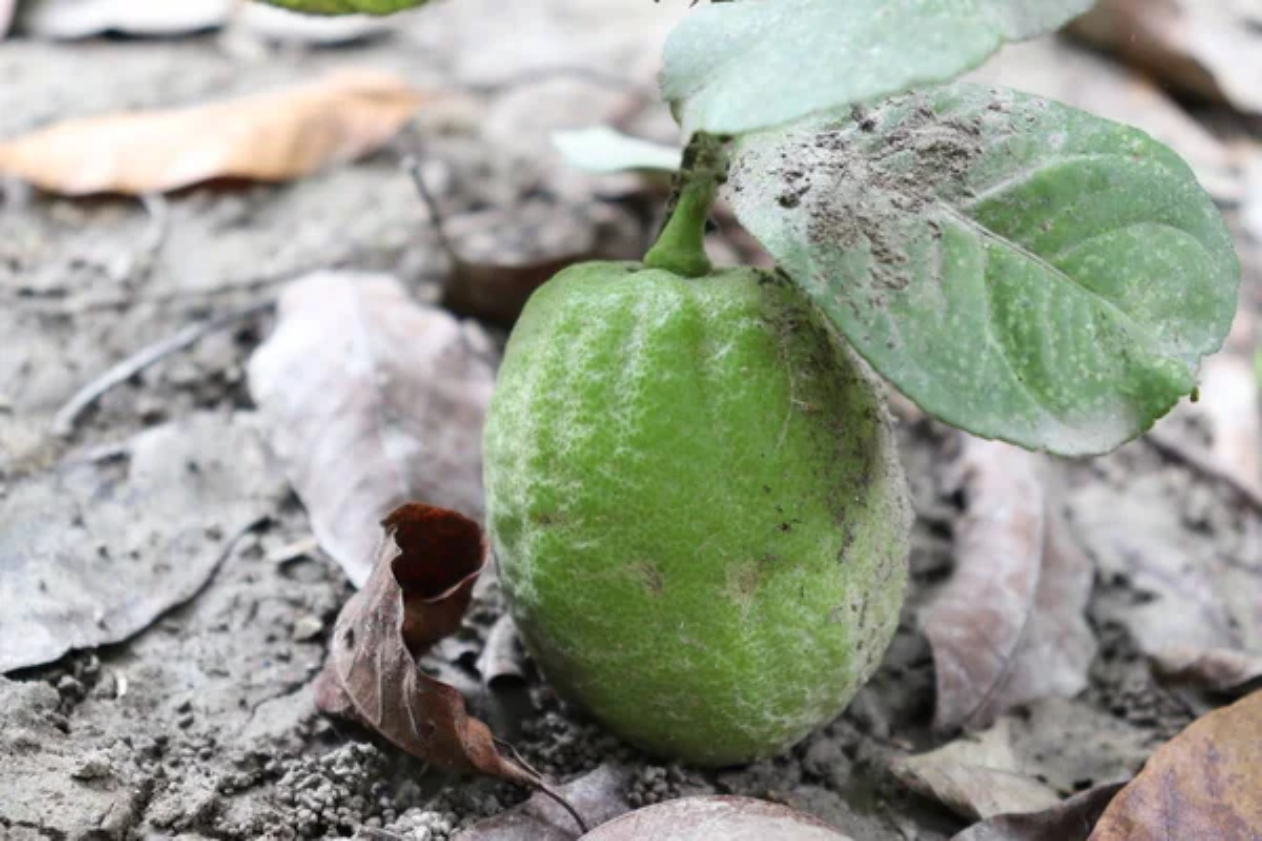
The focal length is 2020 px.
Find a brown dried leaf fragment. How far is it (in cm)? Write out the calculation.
Location: (369, 406)
Edge pixels: (339, 272), (364, 579)
Apparent size = √((364 − 339)² + (579 − 272)²) = 308 px
Actual size ≈ 5.6 cm
Depth = focal length × actual size / apparent size = 2020 × 5.6 / 308 = 36.7 cm
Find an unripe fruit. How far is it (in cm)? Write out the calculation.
Location: (693, 507)
Edge pixels: (617, 263), (772, 751)
Apparent size = √((772 − 617)² + (751 − 263)²) = 512 px
Actual size ≈ 7.2 cm
Depth = focal length × actual size / apparent size = 2020 × 7.2 / 512 = 28.4 cm
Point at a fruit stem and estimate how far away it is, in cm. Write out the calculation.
Location: (690, 209)
Edge pixels: (674, 272), (711, 135)
Apparent size = √((711 − 674)² + (272 − 135)²) = 142 px
Actual size ≈ 2.1 cm
Depth = focal length × actual size / apparent size = 2020 × 2.1 / 142 = 29.9 cm
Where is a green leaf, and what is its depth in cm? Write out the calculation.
Location: (1000, 257)
Edge pixels: (735, 160), (1223, 337)
Apparent size = √((1223 − 735)² + (337 − 160)²) = 519 px
Actual size ≈ 7.1 cm
Depth = focal length × actual size / apparent size = 2020 × 7.1 / 519 = 27.6 cm
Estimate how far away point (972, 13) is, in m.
0.24
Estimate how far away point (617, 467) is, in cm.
27.9
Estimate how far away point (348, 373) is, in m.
0.37
